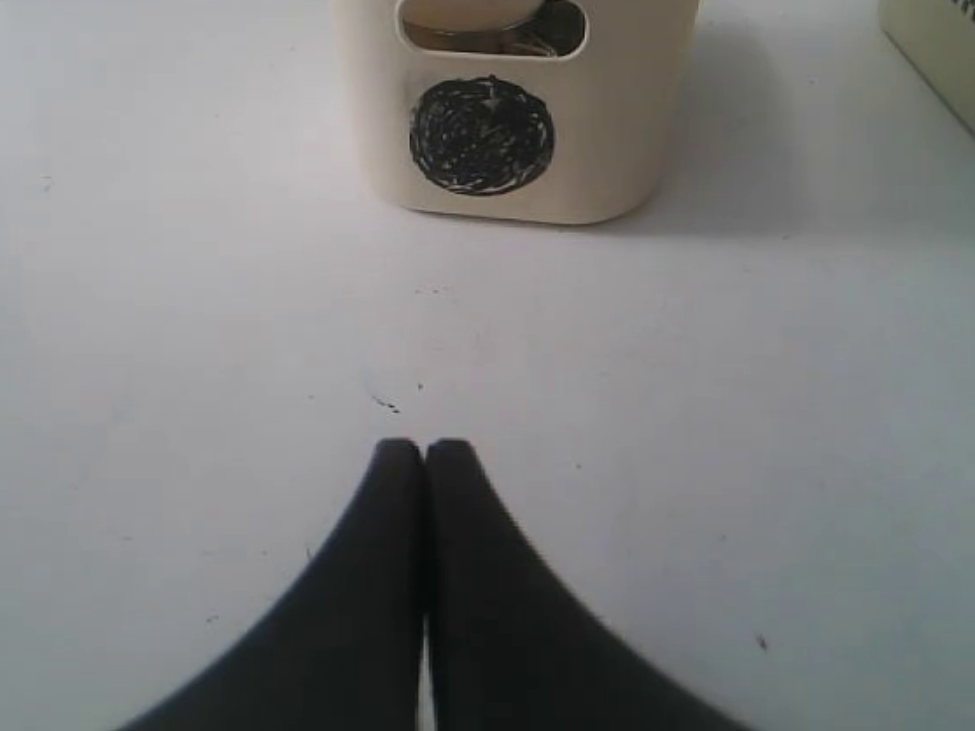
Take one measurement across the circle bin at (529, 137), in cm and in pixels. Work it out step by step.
Actual size ≈ 15.3 cm
Opposite edges: (338, 57), (685, 57)
Size in pixels = 685 - 338 = 347 px
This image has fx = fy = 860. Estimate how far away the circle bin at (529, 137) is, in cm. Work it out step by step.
Distance = focal length * actual size / size in pixels = 860 * 15.3 / 347 = 37.9 cm
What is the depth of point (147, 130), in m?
0.52
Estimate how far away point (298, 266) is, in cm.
40.8
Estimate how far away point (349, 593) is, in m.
0.08
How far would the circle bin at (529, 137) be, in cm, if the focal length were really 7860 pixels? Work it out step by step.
Distance = focal length * actual size / size in pixels = 7860 * 15.3 / 347 = 346.6 cm
